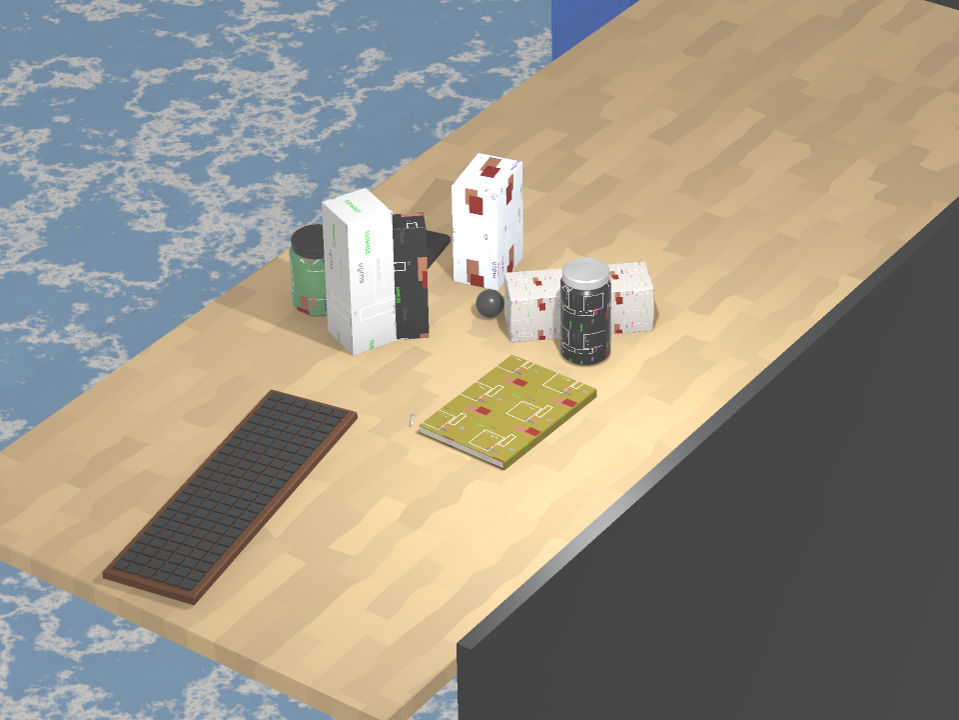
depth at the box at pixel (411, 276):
4.3 m
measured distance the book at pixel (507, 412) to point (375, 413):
0.2 m
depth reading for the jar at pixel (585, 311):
4.2 m
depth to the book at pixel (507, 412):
4.2 m
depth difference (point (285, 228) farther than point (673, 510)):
2.5 m
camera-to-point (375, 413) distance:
4.2 m
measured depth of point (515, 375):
4.3 m
